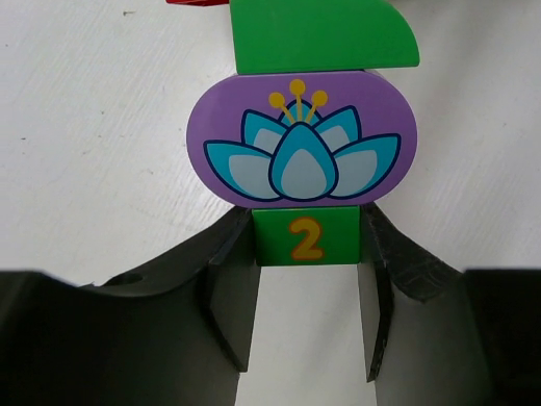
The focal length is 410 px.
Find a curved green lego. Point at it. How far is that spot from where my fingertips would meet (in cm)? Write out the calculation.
Where the fingertips would meet: pixel (310, 206), depth: about 14.9 cm
Curved green lego: pixel (338, 30), depth: about 10.2 cm
Forward = object depth - fingertip depth = 10.2 - 14.9 = -4.7 cm
Right of the fingertips: about 0.9 cm
Down from the fingertips: about -4.9 cm
Straight-line distance = sqrt(forward^2 + right^2 + down^2) = sqrt((-4.7)^2 + 0.9^2 + (-4.9)^2) = 6.8 cm
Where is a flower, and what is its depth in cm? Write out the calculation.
Position in the image: (299, 156)
Edge pixels: (242, 122), (371, 189)
Apparent size = sqrt((371 - 242)^2 + (189 - 122)^2) = 145 px
Real size: about 4.1 cm
Distance from the camera = focal length * real size / apparent size = 410 * 4.1 / 145 = 11.6 cm
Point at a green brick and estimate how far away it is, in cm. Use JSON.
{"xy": [294, 236], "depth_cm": 12.7}
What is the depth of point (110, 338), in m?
0.050
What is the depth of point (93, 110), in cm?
34.6
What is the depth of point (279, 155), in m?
0.113
